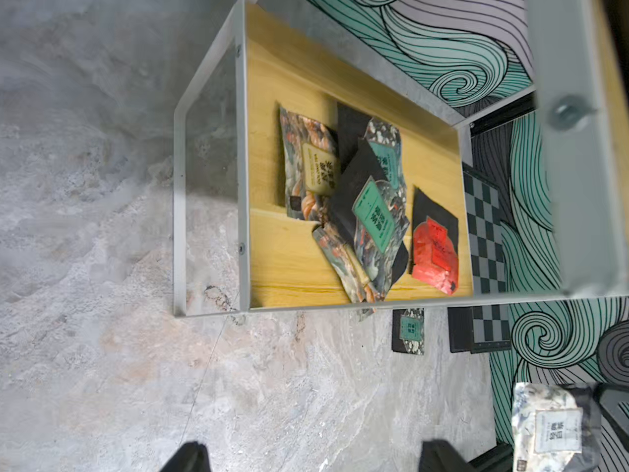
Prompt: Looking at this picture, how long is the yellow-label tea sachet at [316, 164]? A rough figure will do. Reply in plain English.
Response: 77 mm or so.

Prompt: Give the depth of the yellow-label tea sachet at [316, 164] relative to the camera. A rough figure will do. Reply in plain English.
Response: It's about 244 mm away.

